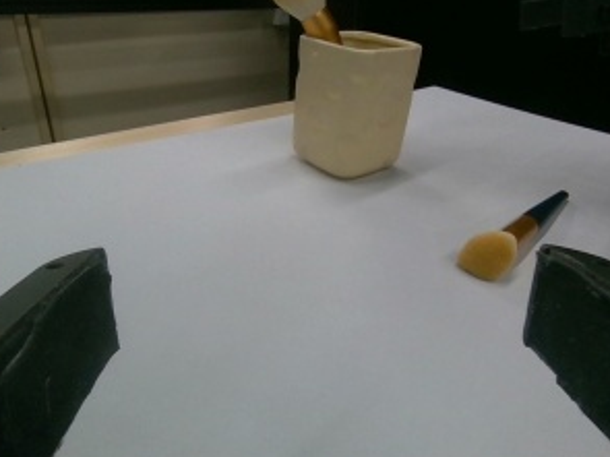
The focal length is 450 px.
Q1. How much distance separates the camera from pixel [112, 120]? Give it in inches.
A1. 58.2 in

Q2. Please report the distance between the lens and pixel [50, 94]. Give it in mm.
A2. 1310 mm

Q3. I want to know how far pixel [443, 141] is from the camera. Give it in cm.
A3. 50.5 cm

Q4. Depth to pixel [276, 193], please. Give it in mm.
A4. 365 mm

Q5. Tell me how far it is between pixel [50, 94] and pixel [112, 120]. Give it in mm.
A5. 212 mm

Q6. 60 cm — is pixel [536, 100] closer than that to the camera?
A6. no

